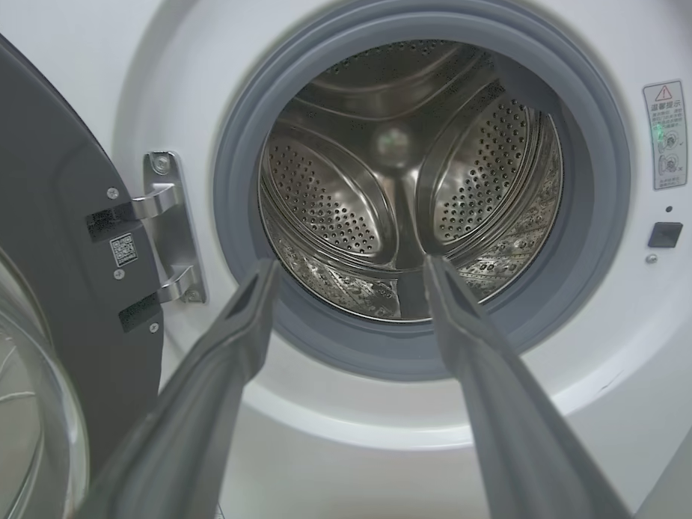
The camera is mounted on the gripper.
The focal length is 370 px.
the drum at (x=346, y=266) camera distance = 76 centimetres.
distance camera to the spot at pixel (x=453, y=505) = 46 centimetres.
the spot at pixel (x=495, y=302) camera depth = 40 centimetres.
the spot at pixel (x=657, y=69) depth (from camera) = 24 centimetres.
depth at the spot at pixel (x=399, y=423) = 42 centimetres.
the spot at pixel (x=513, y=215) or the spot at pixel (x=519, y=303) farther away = The spot at pixel (x=513, y=215).
